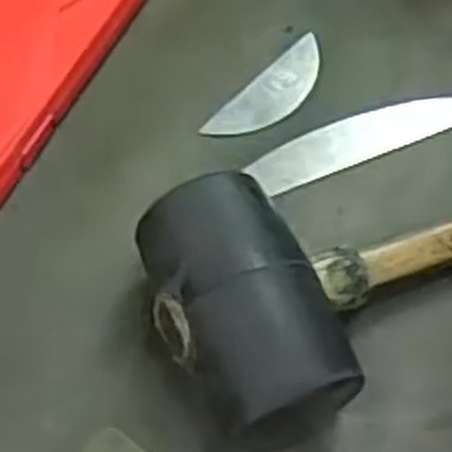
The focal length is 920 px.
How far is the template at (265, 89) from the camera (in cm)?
53.3
